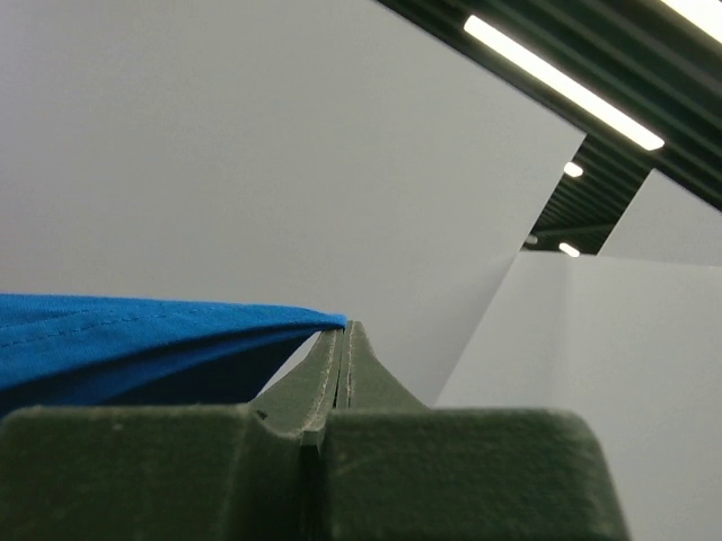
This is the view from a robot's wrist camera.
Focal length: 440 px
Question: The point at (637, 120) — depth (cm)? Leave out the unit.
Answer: 168.4

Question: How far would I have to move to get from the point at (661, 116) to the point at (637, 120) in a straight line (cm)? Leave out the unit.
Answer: 8.1

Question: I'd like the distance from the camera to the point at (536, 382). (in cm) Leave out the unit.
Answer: 71.8

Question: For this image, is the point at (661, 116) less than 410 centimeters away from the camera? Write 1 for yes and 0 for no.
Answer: 1

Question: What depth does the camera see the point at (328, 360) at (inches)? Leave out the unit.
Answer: 4.2

